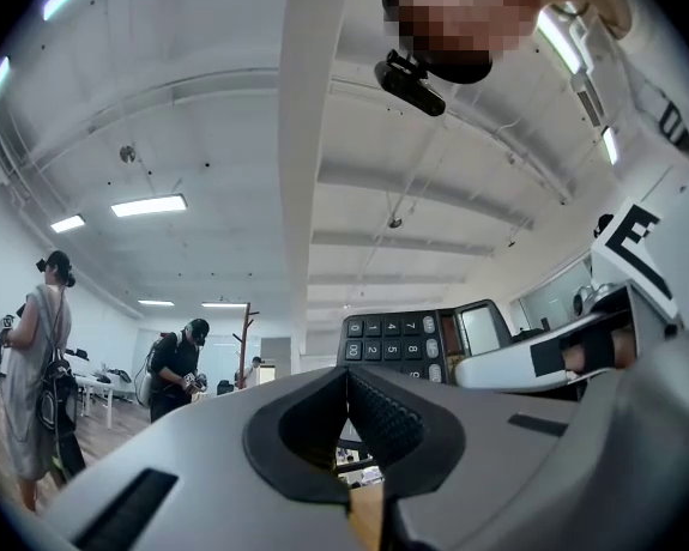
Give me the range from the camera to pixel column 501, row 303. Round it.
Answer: 4.7 metres
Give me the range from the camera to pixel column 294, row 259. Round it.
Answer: 1.6 metres
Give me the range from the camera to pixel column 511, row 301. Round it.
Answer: 4.4 metres
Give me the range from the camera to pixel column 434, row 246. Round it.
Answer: 4.4 metres
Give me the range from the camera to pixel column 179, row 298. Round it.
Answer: 4.7 metres
